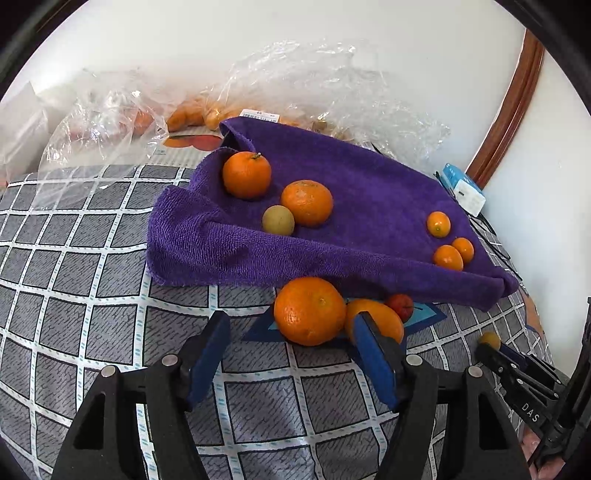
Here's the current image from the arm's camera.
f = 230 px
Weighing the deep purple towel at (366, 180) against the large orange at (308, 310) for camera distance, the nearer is the large orange.
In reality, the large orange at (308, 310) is 3.8cm wide.
